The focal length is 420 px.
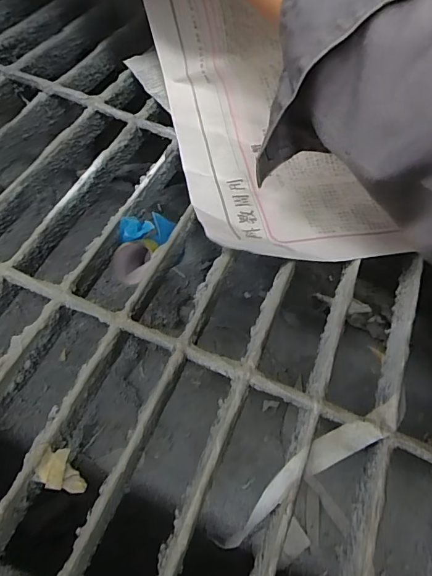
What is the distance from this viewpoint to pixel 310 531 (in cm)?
44.6

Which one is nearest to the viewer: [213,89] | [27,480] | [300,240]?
[27,480]

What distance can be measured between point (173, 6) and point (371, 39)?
217 millimetres

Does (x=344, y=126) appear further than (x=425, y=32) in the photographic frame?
Yes

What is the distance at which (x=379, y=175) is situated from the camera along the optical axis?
0.199 meters

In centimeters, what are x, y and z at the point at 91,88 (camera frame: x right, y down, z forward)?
(-12.3, -19.6, 41.7)

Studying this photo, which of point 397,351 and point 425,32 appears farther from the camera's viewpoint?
point 397,351

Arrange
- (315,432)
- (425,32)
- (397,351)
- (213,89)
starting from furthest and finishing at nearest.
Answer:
(213,89)
(397,351)
(315,432)
(425,32)

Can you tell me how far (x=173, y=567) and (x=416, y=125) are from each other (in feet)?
0.729

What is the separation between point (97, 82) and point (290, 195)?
0.240 meters

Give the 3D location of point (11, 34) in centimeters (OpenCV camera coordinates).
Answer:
(-19.6, -24.2, 40.6)

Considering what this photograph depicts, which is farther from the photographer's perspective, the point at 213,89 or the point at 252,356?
the point at 213,89

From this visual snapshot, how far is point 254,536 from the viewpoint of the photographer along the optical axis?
43.2cm

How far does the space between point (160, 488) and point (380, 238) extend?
0.338 metres

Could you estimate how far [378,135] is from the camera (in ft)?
0.648

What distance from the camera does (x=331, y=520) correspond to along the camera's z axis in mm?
456

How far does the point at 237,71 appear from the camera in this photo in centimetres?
34.0

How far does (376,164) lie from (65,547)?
1.315ft

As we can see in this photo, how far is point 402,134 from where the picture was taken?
19.0 centimetres

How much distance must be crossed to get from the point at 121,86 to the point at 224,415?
30.8 cm

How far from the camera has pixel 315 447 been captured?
0.739ft

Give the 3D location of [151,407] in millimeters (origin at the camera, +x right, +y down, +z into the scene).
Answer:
(-35, 65, 229)

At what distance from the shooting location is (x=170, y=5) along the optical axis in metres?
0.342
